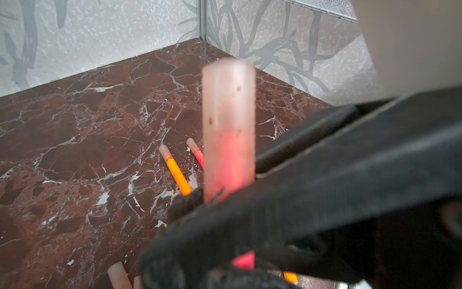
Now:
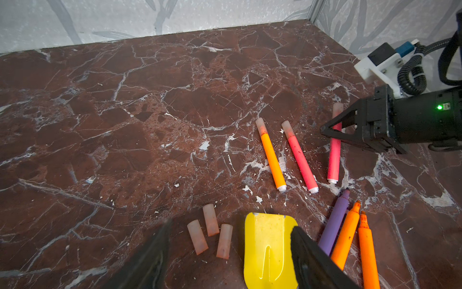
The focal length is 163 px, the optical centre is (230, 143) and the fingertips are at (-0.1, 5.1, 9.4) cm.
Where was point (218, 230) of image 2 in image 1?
[131, 287]
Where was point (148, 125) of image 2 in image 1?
[17, 207]
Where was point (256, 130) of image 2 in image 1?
[161, 158]
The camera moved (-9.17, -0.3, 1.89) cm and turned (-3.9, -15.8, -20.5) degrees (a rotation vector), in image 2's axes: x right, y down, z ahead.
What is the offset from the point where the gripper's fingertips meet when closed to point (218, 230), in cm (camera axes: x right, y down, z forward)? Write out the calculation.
Match in image 1: (131, 287)
Lens distortion: small
Without the rotation = (131, 287) rotated by (3.9, 15.8, 20.5) degrees = (154, 223)
Shift in x = 154 - 218 = -64 px
Pixels from centre = 154 - 230 = -76 px
Depth = (focal length · move right - pixels from centre · move ahead) / shift = (163 · (-9.17) - (-76) · 1.89) / (-64) = (-1494.71 - (-143.64)) / (-64) = -1351.07 / (-64) = 21.1 cm
Right of the camera ≈ -1.5 cm
Down from the camera ≈ 10.5 cm
Offset = (right, down, depth) - fingertips = (-1.5, 10.5, 21.1) - (-0.1, 5.1, 9.4) = (-1.4, 5.4, 11.7) cm
Would closing now pinch that exact spot? no
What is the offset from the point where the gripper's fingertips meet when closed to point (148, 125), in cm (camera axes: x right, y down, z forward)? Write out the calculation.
Match in image 1: (17, 207)
Lens distortion: small
Without the rotation = (17, 207) rotated by (3.9, 15.8, 20.5) degrees = (105, 129)
Shift in x = 105 - 148 = -43 px
Pixels from centre = 105 - 230 = -125 px
Depth = (focal length · move right - pixels from centre · move ahead) / shift = (163 · (-9.17) - (-125) · 1.89) / (-43) = (-1494.71 - (-236.25)) / (-43) = -1258.46 / (-43) = 29.3 cm
Right of the camera ≈ -14.8 cm
Down from the camera ≈ -3.0 cm
Offset = (right, down, depth) - fingertips = (-14.8, -3.0, 29.3) - (-0.1, 5.1, 9.4) = (-14.7, -8.1, 19.9) cm
Would closing now pinch that exact spot? no
